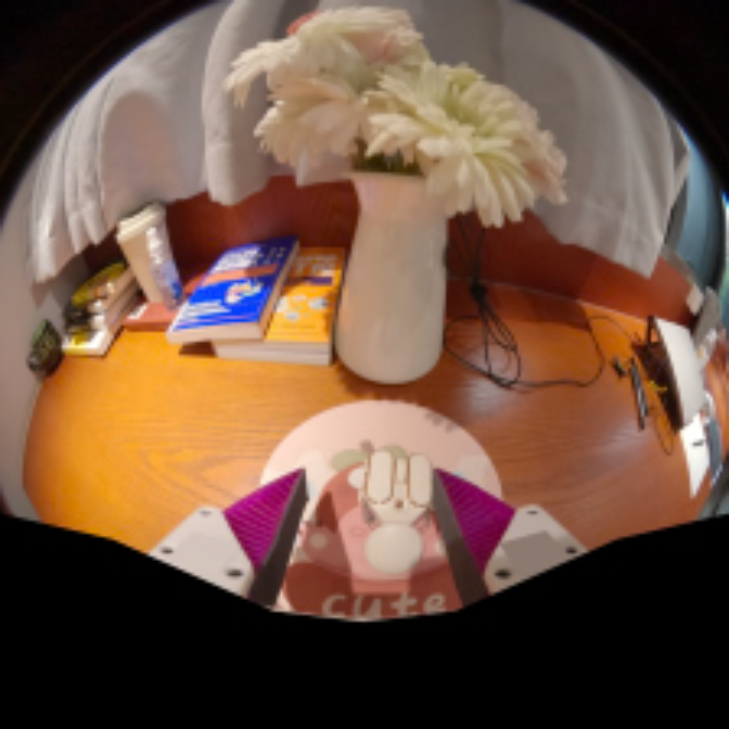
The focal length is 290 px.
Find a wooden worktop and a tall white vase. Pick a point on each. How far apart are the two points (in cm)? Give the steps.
Wooden worktop: at (196, 424), depth ≈ 27.3 cm
Tall white vase: at (392, 288), depth ≈ 24.2 cm
Difference across the image ≈ 25.0 cm
Depth difference = 27.3 − 24.2 = 3.1 cm
Straight-line distance = √(difference across the image² + depth difference²) = √(25.0² + 3.1²) = 25.2 cm
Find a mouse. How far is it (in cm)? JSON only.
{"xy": [395, 499], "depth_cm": 20.4}
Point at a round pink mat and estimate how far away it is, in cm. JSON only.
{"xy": [330, 437], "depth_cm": 27.1}
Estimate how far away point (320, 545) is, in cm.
20.1
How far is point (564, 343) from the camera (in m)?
0.379
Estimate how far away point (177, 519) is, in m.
0.201
